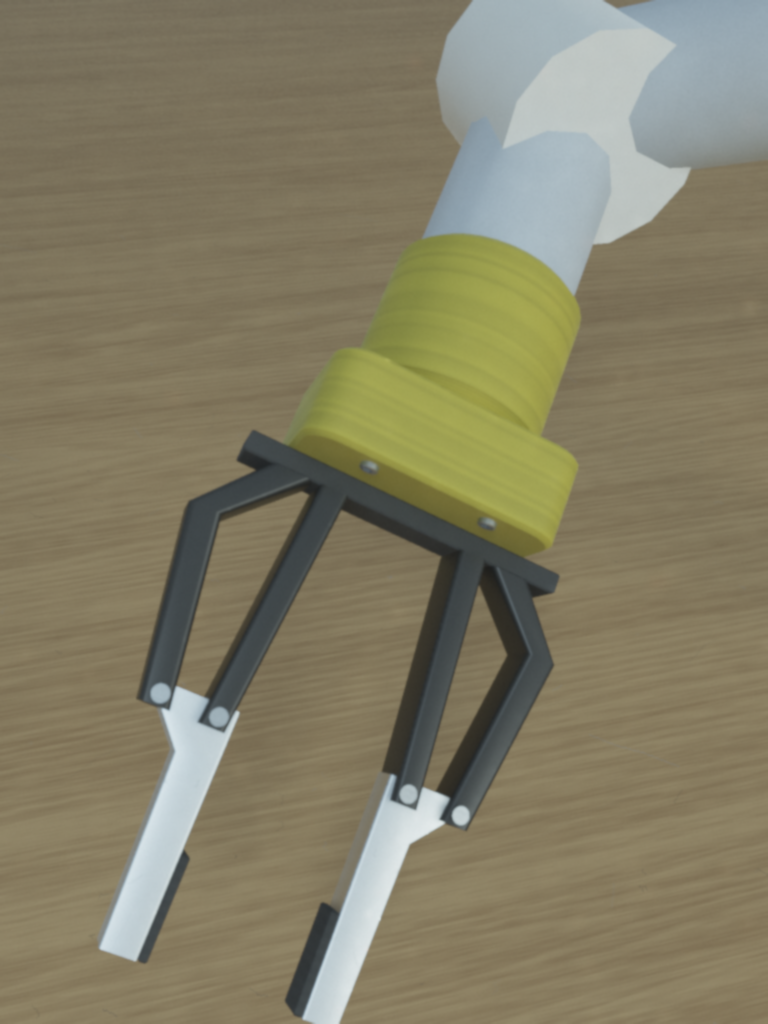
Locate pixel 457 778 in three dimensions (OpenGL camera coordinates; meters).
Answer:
(0.019, -0.069, -0.251)

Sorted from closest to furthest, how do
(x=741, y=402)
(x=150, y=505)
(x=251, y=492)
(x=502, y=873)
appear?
1. (x=251, y=492)
2. (x=502, y=873)
3. (x=150, y=505)
4. (x=741, y=402)

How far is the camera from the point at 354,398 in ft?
0.777

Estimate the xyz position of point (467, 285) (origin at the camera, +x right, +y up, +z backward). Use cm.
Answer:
(2.2, 6.0, -25.4)

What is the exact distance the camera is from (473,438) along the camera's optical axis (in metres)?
0.244

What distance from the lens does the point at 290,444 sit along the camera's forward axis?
253 mm

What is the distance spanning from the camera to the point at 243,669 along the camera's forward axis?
9.27 inches

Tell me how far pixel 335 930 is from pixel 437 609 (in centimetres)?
8.4

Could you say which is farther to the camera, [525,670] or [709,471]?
[709,471]

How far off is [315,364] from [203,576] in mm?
394

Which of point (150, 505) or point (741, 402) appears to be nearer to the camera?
point (150, 505)

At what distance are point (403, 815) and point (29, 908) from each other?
0.174m

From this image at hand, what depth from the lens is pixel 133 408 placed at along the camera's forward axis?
577mm

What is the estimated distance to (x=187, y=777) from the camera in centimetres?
23.0

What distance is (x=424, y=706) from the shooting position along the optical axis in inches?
9.74

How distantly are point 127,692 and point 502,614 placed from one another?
211mm

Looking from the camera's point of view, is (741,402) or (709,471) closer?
(709,471)

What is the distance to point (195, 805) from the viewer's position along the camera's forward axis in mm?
229

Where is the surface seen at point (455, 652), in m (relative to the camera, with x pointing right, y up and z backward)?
(0.019, -0.037, -0.253)

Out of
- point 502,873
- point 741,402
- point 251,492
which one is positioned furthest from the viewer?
point 741,402

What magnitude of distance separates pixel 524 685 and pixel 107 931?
0.387 feet

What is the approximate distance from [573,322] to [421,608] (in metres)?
0.210

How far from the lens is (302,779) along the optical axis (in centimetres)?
38.2
